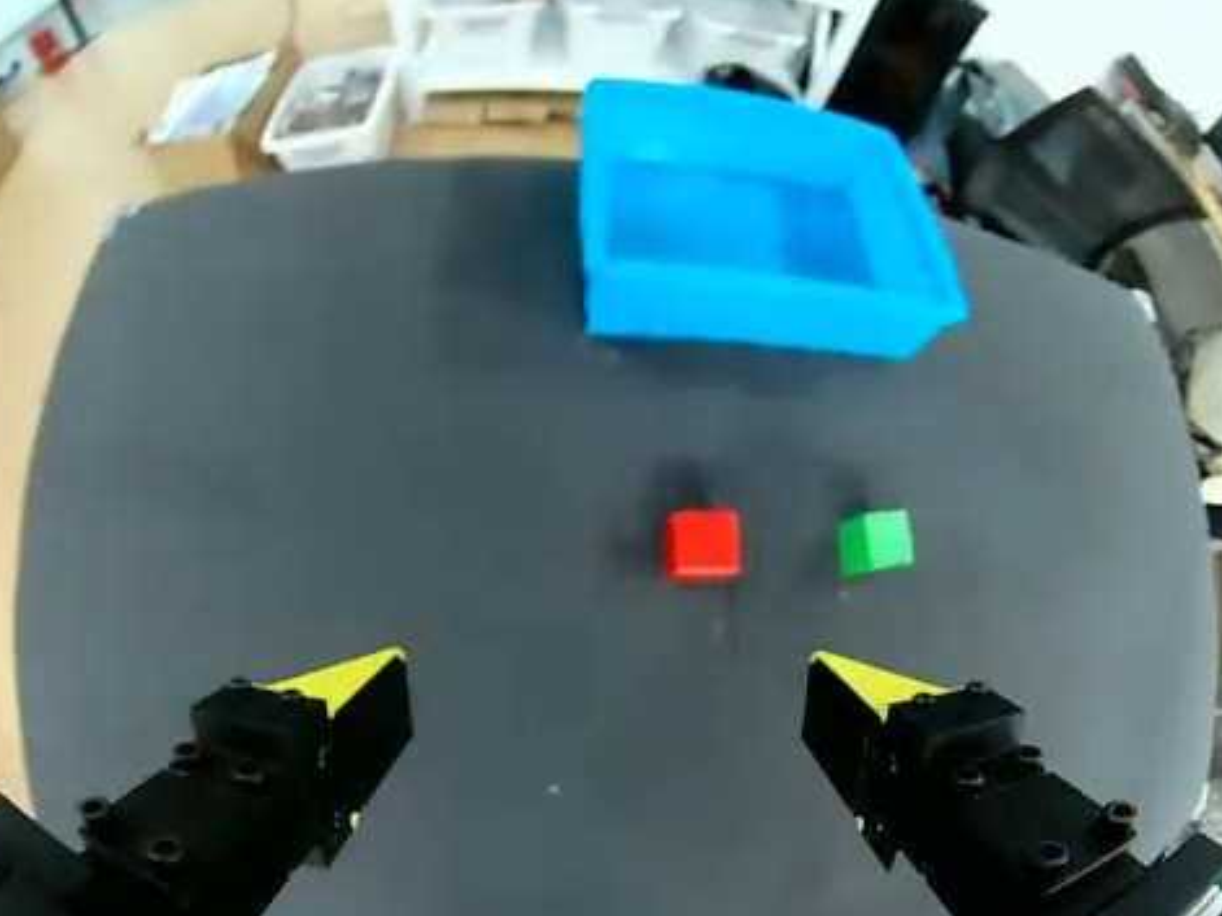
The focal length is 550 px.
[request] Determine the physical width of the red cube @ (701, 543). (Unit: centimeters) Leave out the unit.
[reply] 3.8
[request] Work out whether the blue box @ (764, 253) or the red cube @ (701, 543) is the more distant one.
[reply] blue box
